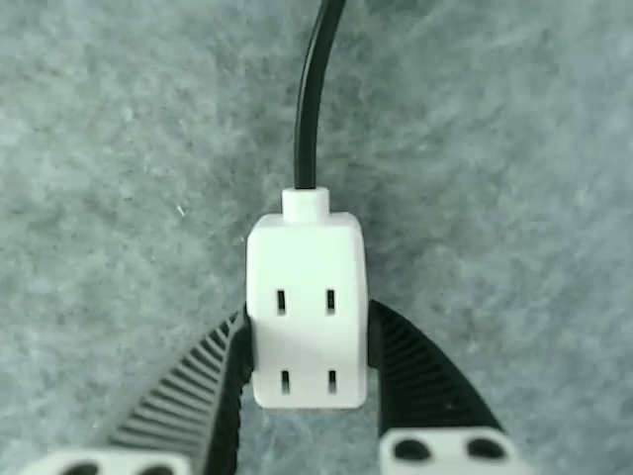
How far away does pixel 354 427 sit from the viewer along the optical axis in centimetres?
14.6

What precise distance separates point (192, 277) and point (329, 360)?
0.045 meters

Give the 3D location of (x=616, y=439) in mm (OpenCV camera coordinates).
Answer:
(105, 70, 152)

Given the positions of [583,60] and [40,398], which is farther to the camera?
[40,398]

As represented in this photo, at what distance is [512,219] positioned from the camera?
0.393 ft

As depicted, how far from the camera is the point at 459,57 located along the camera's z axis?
0.103 meters

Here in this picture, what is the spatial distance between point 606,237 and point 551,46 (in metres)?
0.055

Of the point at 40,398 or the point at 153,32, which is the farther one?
the point at 40,398

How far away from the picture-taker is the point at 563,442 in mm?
152

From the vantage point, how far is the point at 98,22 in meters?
0.098

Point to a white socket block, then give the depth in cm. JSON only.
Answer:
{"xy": [307, 288], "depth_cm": 10.7}

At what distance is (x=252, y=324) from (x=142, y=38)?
2.73 inches

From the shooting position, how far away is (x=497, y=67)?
0.342ft

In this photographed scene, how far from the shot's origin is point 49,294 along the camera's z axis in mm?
128

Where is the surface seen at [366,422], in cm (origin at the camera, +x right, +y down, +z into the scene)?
(1.9, 6.0, 14.5)

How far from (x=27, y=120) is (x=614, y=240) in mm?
154

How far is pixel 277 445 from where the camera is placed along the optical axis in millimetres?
150
